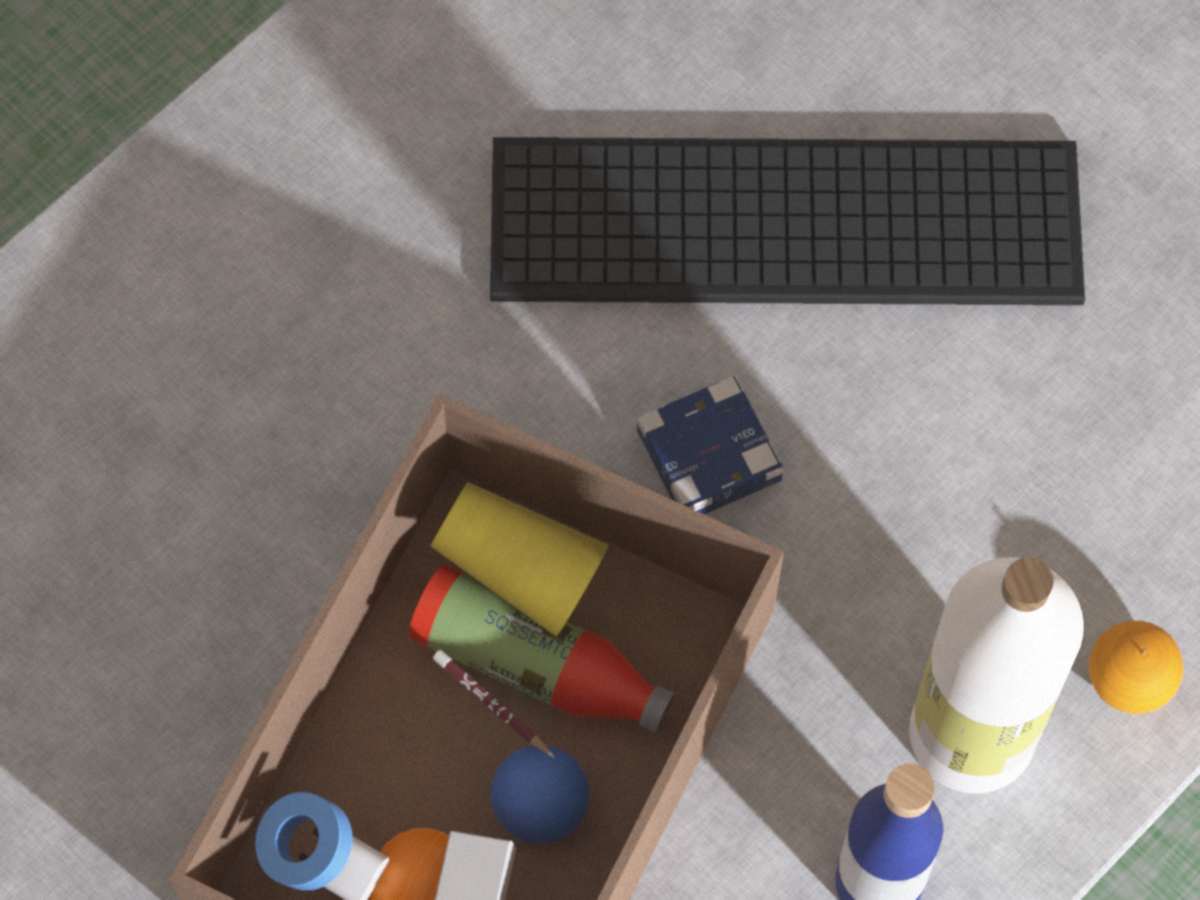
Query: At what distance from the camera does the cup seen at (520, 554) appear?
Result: approx. 7.3 ft
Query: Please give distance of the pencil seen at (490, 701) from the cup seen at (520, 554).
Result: approx. 0.3 ft
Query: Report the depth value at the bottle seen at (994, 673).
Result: approx. 6.8 ft
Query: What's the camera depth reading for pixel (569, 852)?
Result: approx. 7.4 ft
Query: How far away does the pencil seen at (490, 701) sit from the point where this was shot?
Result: approx. 7.4 ft
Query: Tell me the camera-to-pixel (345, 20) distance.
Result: approx. 8.2 ft
